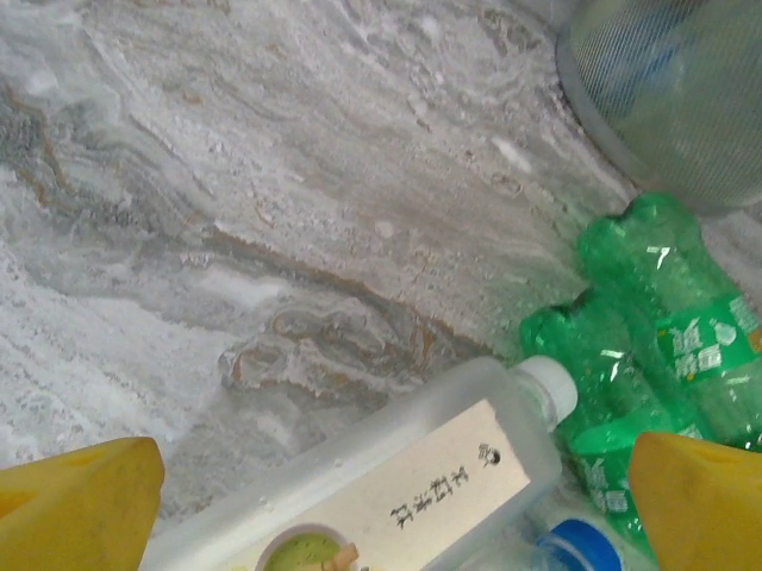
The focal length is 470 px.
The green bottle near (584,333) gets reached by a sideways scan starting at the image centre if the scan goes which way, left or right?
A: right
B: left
A
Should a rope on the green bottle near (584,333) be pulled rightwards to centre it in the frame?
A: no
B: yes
A
